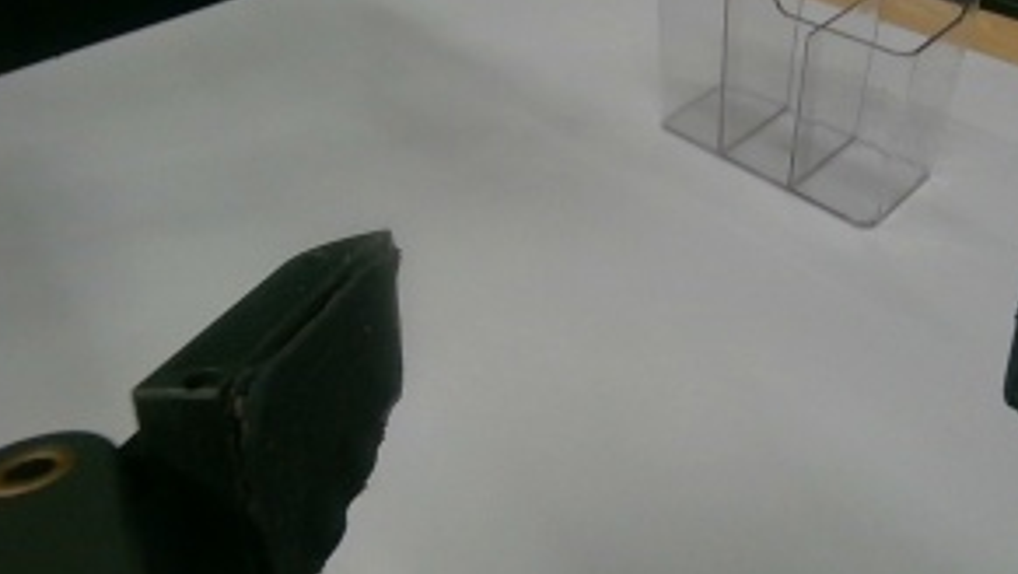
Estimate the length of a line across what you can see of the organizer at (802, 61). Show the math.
Actual size ≈ 13.0 cm
Edges: (663, 25), (947, 100)
Size in pixels = √((947 - 663)² + (100 - 25)²) = 294 px
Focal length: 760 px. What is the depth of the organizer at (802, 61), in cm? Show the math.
Depth = focal length × actual size / size in pixels = 760 × 13.0 / 294 = 33.6 cm
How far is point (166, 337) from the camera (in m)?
0.303
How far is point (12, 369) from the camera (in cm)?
29.4
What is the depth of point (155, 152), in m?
0.397
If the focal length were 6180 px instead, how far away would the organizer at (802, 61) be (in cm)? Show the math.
Depth = focal length × actual size / size in pixels = 6180 × 13.0 / 294 = 273.3 cm
